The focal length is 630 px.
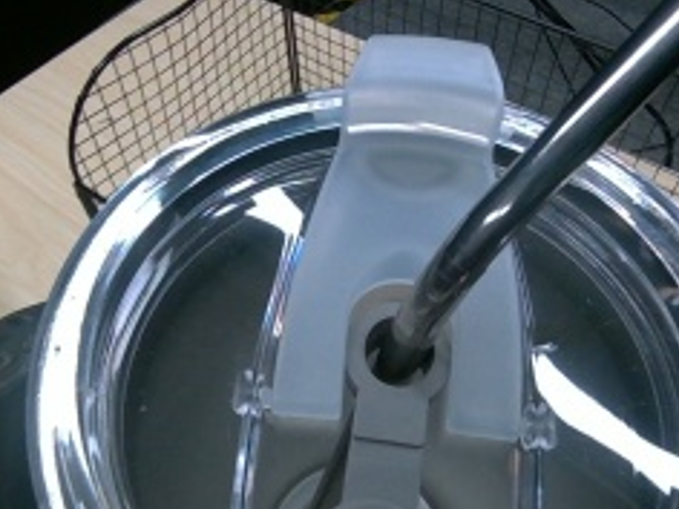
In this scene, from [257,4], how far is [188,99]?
15.3 cm

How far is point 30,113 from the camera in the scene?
0.561 meters

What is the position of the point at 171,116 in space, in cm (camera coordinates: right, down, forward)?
(-14.8, -12.2, 55.4)

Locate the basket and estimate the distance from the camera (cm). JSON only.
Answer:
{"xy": [197, 93], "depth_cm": 56.9}

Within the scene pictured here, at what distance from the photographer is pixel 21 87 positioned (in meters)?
0.583

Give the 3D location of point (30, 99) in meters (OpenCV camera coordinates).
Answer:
(-0.284, -0.143, 0.573)

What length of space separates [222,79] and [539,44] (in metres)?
1.207

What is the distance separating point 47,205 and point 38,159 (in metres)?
0.055

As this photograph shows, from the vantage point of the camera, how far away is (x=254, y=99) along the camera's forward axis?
563 millimetres

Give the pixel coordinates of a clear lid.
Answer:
(153,309)

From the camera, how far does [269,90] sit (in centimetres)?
56.9

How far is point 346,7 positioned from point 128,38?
4.744 feet

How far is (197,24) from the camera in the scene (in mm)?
636

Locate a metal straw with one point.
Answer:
[585,119]

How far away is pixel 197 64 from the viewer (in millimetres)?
592

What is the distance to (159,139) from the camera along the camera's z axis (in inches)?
21.11

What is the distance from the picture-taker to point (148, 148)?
530 mm

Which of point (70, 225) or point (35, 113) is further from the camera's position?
point (35, 113)
